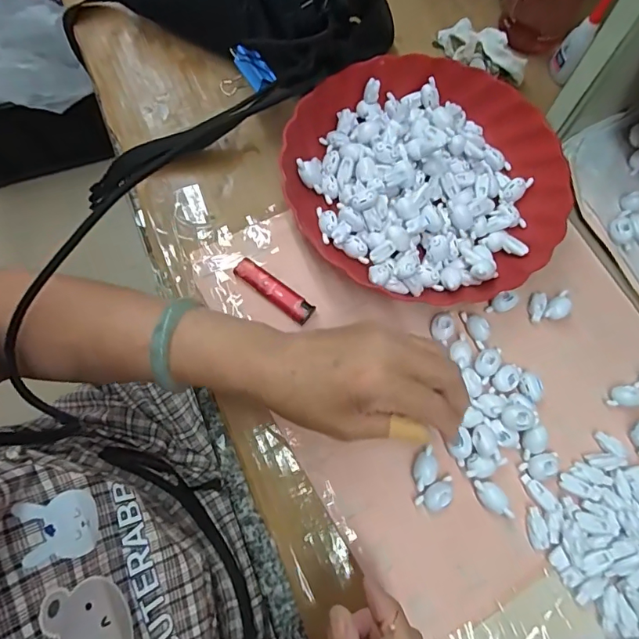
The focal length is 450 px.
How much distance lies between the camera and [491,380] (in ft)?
1.196

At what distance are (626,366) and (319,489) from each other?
11.03 inches

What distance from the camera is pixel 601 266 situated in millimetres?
404

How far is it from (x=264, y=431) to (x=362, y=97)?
32.5 centimetres

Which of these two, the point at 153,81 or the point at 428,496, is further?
the point at 153,81

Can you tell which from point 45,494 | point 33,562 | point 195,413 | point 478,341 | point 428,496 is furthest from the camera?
point 195,413

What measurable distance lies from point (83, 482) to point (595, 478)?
0.354 meters

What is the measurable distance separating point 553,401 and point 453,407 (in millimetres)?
143

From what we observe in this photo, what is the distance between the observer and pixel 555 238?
0.374m

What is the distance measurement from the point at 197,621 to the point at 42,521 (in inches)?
4.07

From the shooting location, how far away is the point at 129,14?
498mm

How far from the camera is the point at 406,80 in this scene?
1.424 feet

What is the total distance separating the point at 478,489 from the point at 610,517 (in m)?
0.100

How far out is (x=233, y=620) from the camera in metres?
0.359

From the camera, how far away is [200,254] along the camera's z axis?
400 millimetres

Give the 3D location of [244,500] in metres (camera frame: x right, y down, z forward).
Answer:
(-0.056, 0.135, 0.343)

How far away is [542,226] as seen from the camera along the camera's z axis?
1.301 feet

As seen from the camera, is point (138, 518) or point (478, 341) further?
point (478, 341)

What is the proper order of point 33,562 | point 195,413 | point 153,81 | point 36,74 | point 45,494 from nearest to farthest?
point 33,562 < point 45,494 < point 195,413 < point 153,81 < point 36,74

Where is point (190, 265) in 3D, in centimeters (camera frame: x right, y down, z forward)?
(-11.1, -4.6, 39.4)

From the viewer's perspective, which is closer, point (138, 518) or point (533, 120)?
point (138, 518)

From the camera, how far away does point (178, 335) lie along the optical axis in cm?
29.5

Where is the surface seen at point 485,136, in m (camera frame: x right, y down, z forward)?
(0.167, -0.184, 0.448)
